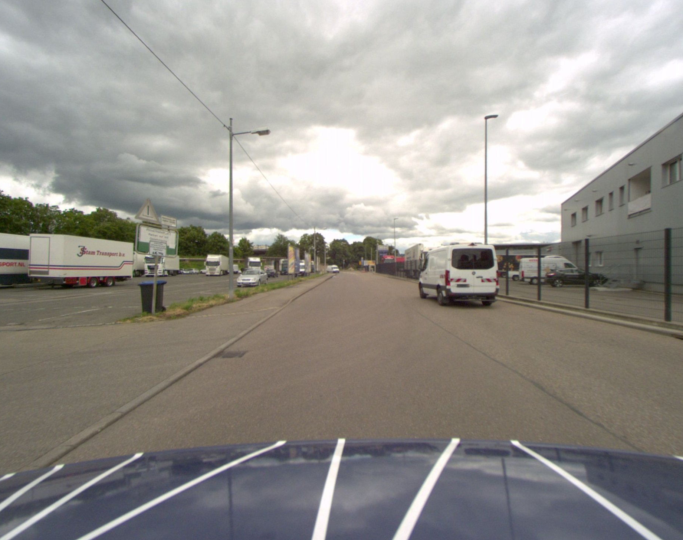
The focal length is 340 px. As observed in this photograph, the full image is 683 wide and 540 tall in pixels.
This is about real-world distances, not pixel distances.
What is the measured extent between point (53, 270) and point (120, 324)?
20953 mm

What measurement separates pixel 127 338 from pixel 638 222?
29654 millimetres

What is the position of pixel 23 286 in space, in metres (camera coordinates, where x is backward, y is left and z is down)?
(-22.65, 21.23, 1.09)

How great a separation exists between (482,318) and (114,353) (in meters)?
9.57

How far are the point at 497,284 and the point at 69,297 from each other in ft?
77.5

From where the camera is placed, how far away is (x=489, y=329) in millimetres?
8604

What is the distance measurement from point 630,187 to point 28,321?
3390 centimetres

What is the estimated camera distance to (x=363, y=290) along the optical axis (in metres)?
22.5

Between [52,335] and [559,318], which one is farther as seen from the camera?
[559,318]

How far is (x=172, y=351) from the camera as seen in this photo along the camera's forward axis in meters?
6.95

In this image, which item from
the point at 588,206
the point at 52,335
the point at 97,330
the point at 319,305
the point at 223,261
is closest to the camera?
the point at 52,335

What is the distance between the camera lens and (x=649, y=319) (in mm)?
9449

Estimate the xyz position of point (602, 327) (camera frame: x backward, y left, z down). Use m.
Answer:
(-8.52, -6.62, 1.44)

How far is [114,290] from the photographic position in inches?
1051

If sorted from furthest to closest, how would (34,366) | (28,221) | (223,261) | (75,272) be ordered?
(28,221) > (223,261) > (75,272) > (34,366)

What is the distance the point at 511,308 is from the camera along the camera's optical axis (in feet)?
41.0

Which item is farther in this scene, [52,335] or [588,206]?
[588,206]

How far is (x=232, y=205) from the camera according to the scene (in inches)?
595

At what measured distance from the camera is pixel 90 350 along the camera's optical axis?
22.6 feet

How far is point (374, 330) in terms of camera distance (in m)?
8.78

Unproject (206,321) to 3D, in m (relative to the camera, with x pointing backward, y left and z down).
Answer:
(-10.49, 4.18, 1.60)

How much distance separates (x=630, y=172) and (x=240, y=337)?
1148 inches

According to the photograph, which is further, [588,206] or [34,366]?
[588,206]
